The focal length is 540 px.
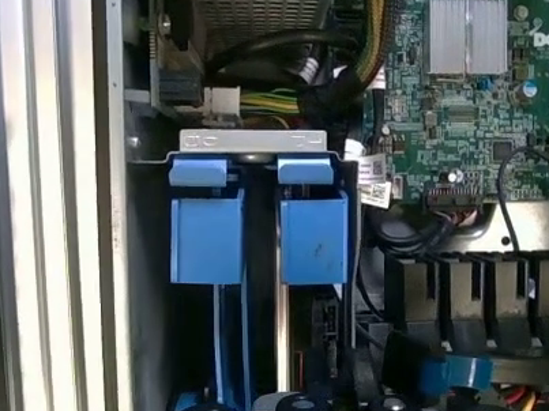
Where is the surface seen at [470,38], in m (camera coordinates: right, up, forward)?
(0.109, 0.093, 0.291)

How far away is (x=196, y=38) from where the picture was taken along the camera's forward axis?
0.206m

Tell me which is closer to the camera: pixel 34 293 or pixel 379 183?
pixel 379 183

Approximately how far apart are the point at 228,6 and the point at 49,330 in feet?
0.756

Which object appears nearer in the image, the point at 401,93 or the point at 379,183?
the point at 379,183

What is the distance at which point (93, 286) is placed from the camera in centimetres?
33.0

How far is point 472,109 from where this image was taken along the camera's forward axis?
301 millimetres

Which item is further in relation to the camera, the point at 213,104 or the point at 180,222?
the point at 213,104

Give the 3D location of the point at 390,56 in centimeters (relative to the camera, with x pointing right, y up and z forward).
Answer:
(6.6, 8.5, 30.0)

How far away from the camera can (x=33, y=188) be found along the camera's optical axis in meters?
0.323

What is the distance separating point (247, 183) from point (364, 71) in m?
0.081

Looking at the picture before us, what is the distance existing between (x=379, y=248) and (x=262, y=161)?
147mm

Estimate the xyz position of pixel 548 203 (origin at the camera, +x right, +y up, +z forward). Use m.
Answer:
(0.165, 0.001, 0.316)

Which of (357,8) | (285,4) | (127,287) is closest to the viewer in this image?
(127,287)

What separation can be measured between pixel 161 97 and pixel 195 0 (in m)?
0.044

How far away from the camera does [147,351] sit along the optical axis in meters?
0.188

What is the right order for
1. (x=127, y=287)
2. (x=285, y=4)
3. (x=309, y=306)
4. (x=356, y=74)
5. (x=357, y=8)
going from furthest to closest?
(x=357, y=8) → (x=356, y=74) → (x=285, y=4) → (x=309, y=306) → (x=127, y=287)

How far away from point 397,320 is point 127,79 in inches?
6.26

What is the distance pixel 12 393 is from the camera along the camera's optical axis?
32.9 centimetres

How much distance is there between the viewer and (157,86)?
0.176 m

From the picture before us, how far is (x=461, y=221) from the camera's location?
0.304m

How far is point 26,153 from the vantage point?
321 millimetres

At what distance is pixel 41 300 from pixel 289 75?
0.656 feet
